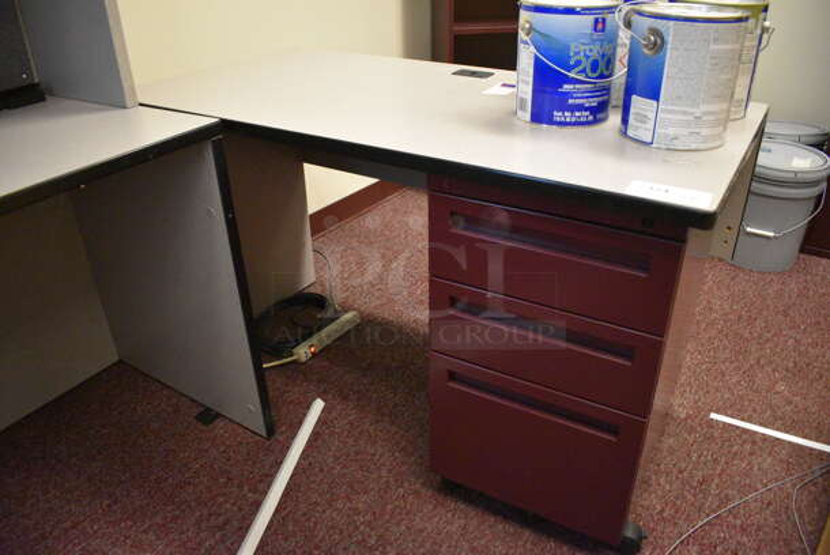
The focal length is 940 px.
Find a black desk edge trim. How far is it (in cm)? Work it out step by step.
Location: (479, 173)
Endpoints: (222, 120), (716, 218)
Span in pixels = sqrt((716 - 222)^2 + (218 - 120)^2) = 504 px
True span ≈ 82.2 cm
Distance = focal length * true span / span in pixels = 940 * 82.2 / 504 = 153.3 cm
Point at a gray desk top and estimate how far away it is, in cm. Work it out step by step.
Location: (449, 127)
Endpoints: (139, 89), (732, 176)
Span in pixels = sqrt((732 - 139)^2 + (176 - 89)^2) = 599 px
True span ≈ 111.1 cm
Distance = focal length * true span / span in pixels = 940 * 111.1 / 599 = 174.3 cm
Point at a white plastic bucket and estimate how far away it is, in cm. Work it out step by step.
Location: (780, 204)
Endpoints: (757, 270), (803, 144)
Span in pixels = sqrt((803 - 757)^2 + (270 - 144)^2) = 134 px
True span ≈ 37.0 cm
Distance = focal length * true span / span in pixels = 940 * 37.0 / 134 = 259.6 cm
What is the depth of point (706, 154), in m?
1.551
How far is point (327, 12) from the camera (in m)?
2.726
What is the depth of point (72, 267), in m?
2.140
